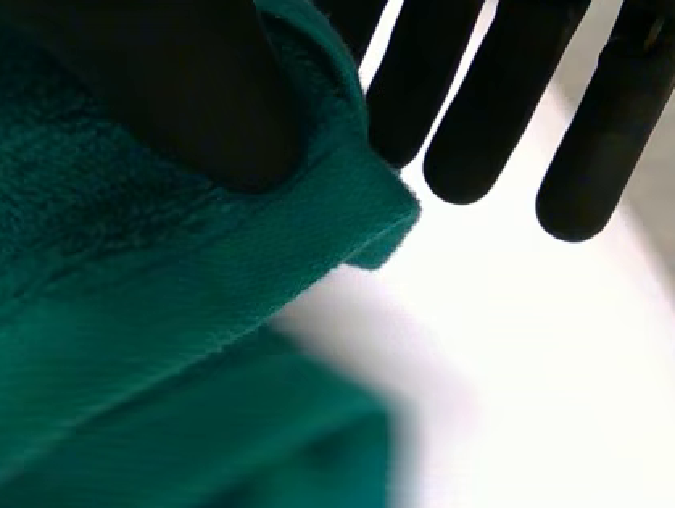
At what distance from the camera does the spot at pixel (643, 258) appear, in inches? 21.4 in
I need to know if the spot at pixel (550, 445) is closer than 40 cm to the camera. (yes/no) yes
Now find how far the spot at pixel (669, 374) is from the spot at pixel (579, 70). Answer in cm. 40.3 cm
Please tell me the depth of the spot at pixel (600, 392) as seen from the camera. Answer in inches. 12.6 in
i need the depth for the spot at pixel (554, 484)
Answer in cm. 24.5 cm
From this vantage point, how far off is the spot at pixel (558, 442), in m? 0.264 m
